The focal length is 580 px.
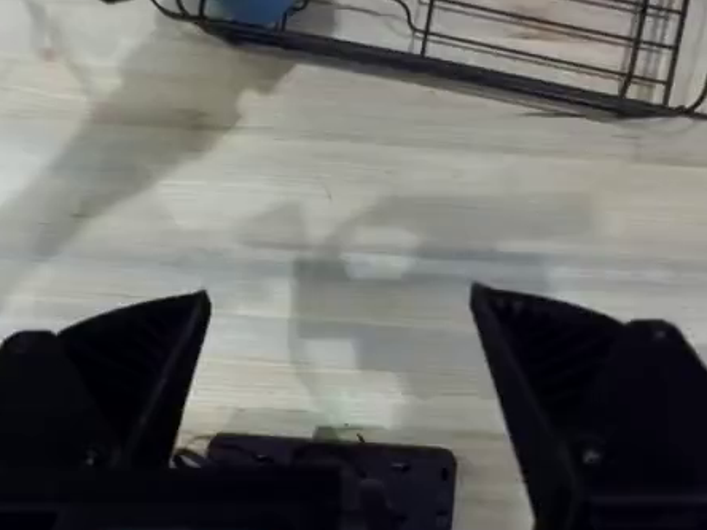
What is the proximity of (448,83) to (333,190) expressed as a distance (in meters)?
0.124

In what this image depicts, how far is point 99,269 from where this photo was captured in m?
0.466

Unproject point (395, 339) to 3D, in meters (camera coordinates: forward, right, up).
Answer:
(0.477, 0.034, -0.061)

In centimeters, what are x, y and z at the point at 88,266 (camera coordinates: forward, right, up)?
(46.5, -21.5, -0.1)

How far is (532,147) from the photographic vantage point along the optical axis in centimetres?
47.0

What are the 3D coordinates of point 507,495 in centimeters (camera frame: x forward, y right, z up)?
(48.9, 12.6, -19.0)

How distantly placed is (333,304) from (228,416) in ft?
0.413

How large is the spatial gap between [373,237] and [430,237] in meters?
0.046

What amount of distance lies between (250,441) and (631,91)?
1.356 feet

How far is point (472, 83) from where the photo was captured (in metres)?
0.461

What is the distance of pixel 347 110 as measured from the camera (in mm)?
463

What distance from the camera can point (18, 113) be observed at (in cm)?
45.5

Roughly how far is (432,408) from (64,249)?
1.070ft

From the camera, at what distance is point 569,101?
18.30 inches

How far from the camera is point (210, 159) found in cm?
46.2

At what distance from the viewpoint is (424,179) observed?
18.46 inches

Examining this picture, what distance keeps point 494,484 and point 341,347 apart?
169 millimetres

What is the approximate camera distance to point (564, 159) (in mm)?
471
